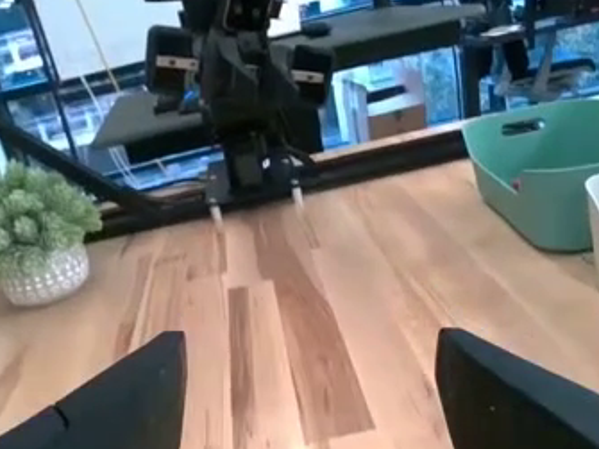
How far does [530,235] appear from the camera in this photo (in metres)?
0.519

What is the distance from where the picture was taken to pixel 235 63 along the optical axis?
53.3 cm

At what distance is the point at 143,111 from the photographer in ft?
4.081

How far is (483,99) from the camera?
322.7 centimetres

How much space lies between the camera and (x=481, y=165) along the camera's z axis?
589 mm

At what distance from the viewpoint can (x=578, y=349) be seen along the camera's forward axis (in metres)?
0.387

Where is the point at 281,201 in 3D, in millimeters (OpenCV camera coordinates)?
(-24, -29, 753)

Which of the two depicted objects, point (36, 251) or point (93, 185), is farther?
point (93, 185)

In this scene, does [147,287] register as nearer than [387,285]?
No

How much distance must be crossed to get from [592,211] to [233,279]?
0.316 metres

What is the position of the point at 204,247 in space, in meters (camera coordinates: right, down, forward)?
(-0.110, 0.027, 0.661)

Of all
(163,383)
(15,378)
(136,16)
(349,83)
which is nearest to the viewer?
(163,383)

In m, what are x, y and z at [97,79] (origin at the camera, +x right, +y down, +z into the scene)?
(-1.071, -0.765, 3.032)

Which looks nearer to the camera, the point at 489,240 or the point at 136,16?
the point at 489,240

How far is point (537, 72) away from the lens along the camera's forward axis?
3.158m

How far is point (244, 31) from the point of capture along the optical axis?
21.99 inches

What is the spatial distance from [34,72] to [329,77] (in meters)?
2.957

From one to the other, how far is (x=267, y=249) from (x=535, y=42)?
2253 mm

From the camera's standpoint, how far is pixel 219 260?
2.023 feet

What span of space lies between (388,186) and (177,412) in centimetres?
65.3

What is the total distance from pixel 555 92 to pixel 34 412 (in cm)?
350.9

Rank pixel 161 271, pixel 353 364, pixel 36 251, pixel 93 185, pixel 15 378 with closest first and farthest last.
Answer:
pixel 353 364, pixel 15 378, pixel 36 251, pixel 161 271, pixel 93 185

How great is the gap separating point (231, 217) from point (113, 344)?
27.4 cm
